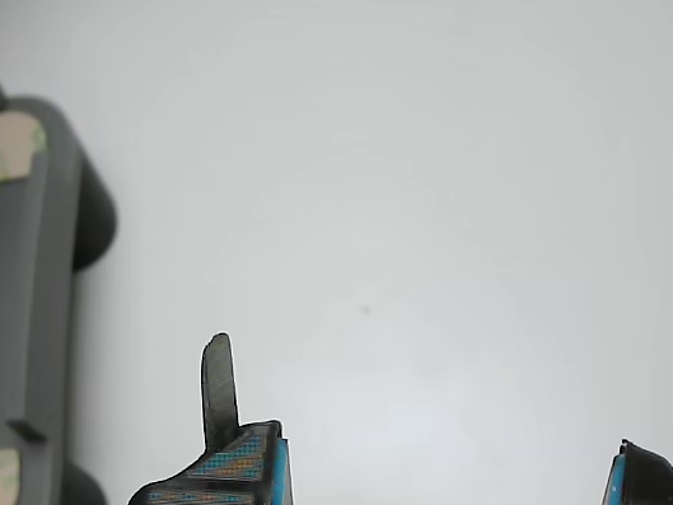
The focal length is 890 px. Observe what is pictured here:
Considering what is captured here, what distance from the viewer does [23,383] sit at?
0.741 ft

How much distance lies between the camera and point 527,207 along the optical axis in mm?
315

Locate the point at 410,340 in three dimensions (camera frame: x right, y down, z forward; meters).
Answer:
(0.025, 0.030, 0.297)

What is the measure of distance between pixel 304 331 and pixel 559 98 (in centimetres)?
13.7

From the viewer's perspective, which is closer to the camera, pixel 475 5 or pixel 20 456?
pixel 20 456

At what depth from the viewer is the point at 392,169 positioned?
328mm

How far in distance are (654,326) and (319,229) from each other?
0.12m

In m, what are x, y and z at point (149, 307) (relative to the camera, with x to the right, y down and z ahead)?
(-0.068, 0.019, 0.312)

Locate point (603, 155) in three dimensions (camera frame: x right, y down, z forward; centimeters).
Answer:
(10.2, -3.8, 32.2)

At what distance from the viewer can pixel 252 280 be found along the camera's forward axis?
0.31m

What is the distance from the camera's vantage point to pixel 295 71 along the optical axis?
0.35 m

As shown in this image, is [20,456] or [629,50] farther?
[629,50]

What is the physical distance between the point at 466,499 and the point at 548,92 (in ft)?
0.54

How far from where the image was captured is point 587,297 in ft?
0.97

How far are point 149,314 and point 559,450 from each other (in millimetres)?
151

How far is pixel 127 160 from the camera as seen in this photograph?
1.123 feet

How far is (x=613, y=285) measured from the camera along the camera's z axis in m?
0.30

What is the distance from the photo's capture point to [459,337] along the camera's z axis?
0.970 ft

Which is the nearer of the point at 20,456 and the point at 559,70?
the point at 20,456

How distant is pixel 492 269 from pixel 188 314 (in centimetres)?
10.8

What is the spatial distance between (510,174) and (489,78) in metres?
0.05
